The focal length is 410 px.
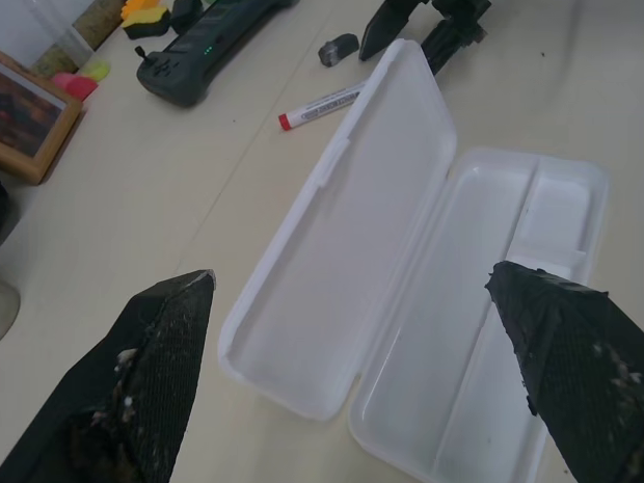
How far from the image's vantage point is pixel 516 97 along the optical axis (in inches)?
11.68

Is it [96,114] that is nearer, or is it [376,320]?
[376,320]

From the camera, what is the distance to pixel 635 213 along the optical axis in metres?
0.227

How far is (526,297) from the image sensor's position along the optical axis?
8.6 cm

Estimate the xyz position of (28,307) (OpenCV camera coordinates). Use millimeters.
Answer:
(-266, 60, 364)

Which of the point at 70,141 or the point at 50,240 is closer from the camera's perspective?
the point at 50,240

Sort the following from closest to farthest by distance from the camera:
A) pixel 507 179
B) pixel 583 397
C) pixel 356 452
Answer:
pixel 583 397 → pixel 356 452 → pixel 507 179

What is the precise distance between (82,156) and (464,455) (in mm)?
490

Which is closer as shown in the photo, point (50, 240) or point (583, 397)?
point (583, 397)

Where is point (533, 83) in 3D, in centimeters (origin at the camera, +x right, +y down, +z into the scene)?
(15.5, -11.6, 29.8)

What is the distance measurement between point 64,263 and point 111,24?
443mm

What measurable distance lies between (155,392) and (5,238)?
0.490m

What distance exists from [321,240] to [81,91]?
1.682ft

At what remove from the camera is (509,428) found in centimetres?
19.5

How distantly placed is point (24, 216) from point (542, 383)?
1.740 feet

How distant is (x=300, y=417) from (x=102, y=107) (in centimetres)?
47.8

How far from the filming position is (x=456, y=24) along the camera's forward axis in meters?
0.290

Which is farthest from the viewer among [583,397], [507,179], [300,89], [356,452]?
[300,89]

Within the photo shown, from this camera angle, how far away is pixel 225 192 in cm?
35.2

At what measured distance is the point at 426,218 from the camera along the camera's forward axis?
25.5cm

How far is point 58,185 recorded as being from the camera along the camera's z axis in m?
0.460

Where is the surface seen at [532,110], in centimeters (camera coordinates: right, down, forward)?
(14.8, -9.2, 28.6)

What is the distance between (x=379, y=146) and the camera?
21.8 cm
